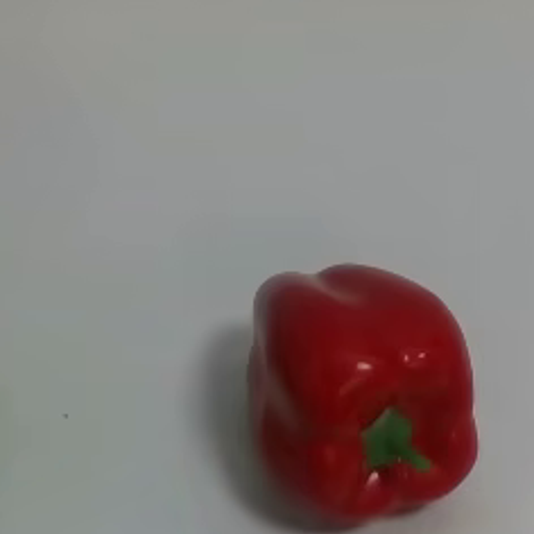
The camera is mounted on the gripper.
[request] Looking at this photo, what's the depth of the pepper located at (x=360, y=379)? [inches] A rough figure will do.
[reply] That's 17 in.
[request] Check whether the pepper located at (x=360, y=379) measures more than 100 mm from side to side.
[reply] No
